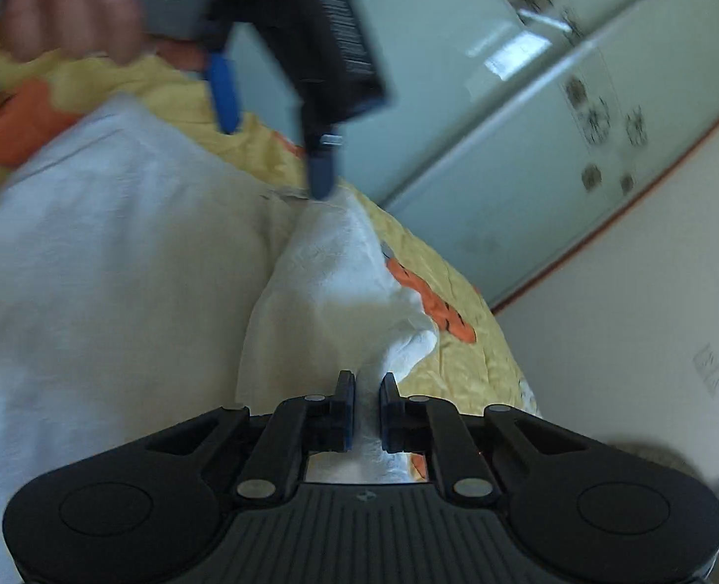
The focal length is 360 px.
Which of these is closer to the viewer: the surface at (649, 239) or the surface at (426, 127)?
The surface at (426, 127) is the nearer one.
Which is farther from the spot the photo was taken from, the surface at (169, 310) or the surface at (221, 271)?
The surface at (221, 271) is farther.
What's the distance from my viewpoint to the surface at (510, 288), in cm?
Close to 146.7 centimeters.
